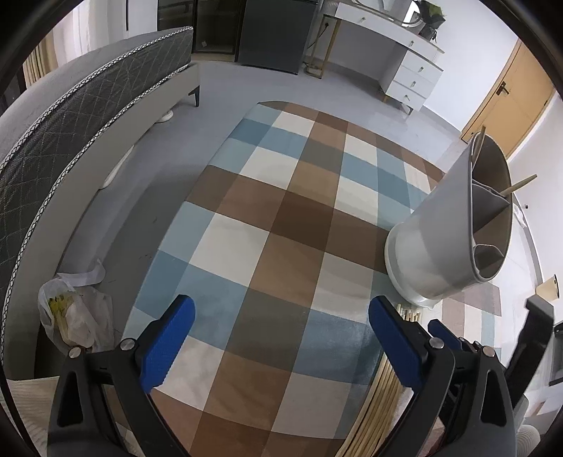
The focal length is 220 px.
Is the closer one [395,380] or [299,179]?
[395,380]

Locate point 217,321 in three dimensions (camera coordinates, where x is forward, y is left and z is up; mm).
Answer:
(178, 56, -73)

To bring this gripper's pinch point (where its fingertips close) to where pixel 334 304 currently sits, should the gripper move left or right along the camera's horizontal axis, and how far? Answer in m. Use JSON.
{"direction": "right", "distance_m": 0.054}

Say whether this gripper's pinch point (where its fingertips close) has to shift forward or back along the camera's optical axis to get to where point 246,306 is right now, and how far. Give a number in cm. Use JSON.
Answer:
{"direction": "forward", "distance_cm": 5.9}

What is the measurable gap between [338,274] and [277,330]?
8.6 cm

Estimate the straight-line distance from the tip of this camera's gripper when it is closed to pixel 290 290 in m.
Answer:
0.075

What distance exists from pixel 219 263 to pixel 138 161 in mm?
740

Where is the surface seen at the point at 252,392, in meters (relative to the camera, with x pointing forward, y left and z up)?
(0.153, 0.024, -0.133)

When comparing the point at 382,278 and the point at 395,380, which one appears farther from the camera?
the point at 382,278

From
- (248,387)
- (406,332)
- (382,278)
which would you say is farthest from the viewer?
(382,278)

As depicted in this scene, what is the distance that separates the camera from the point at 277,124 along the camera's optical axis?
0.326 metres

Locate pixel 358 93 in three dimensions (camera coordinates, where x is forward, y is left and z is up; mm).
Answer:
(1341, -611, 1151)

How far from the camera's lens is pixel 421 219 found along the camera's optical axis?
177 mm

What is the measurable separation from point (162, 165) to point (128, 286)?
44.8 centimetres

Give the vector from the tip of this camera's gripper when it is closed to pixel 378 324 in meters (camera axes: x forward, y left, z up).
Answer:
(-0.032, -0.051, -0.009)

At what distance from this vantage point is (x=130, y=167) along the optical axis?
647 mm

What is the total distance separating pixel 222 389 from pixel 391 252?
22.0 centimetres

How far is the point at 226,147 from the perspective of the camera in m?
0.279

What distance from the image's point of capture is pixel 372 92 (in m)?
1.441

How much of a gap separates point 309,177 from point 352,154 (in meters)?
0.110

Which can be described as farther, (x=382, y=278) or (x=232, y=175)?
(x=232, y=175)

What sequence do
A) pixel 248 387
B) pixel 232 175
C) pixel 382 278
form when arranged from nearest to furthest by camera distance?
pixel 248 387, pixel 382 278, pixel 232 175

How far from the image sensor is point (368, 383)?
171 mm

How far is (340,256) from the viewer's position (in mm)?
231

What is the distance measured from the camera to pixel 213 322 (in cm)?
17.7

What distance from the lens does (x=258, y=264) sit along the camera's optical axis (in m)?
0.210

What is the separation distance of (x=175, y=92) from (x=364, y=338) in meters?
0.955
